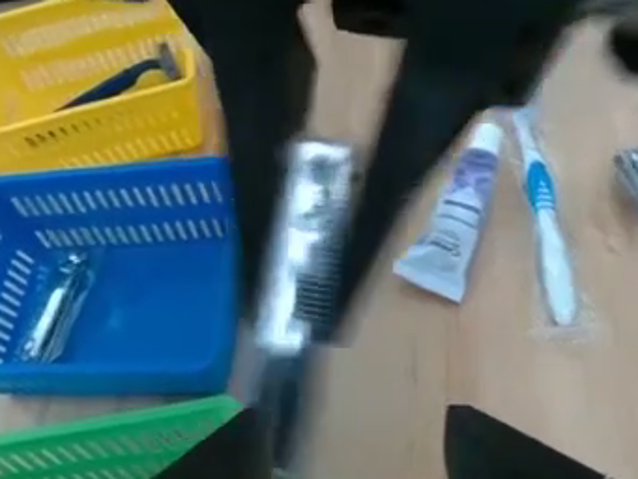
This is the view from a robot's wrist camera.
Q: Left or right: in which direction does the green basket at (51,474) need to move to be horizontally centred, with the camera kept still?
A: right
Q: Hey, in this wrist-cam shot, is the blue basket at (143,214) down or up from the green basket at (51,474)?
A: up
Q: Is the blue basket at (143,214) left or right of the fingertips from this viewpoint?
A: left
Q: Would the fingertips overshoot the green basket at (51,474) if the gripper advanced 26 centimetres? (Y/N)
A: Y
Q: Would a 60 centimetres forward shift leave the gripper's fingertips short of the blue basket at (143,214)? (Y/N)
A: N
